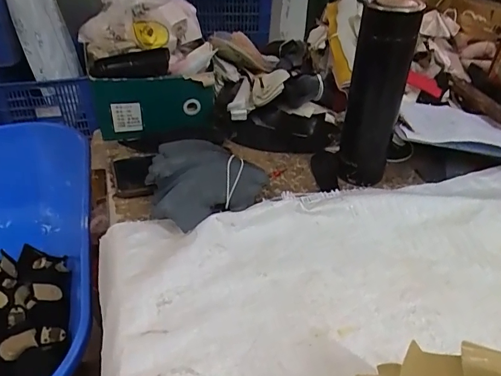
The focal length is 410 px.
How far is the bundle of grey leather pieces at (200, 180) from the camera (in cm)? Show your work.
Opposite edges: (145, 180), (269, 180)
Real size ~ 14.8 cm
Apparent size = 269 - 145 = 124 px
Distance from the camera = focal length * real size / apparent size = 410 * 14.8 / 124 = 48.9 cm
